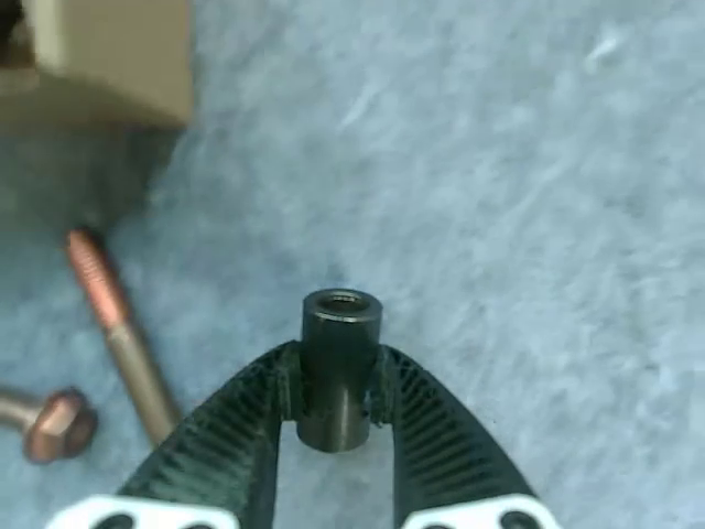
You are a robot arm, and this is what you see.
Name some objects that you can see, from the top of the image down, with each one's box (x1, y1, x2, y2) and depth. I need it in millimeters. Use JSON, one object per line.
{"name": "beige box", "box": [0, 0, 193, 127], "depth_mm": 83}
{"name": "copper metal bolt", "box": [67, 229, 181, 445], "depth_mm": 133}
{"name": "copper metal bolt", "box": [0, 388, 97, 464], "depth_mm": 133}

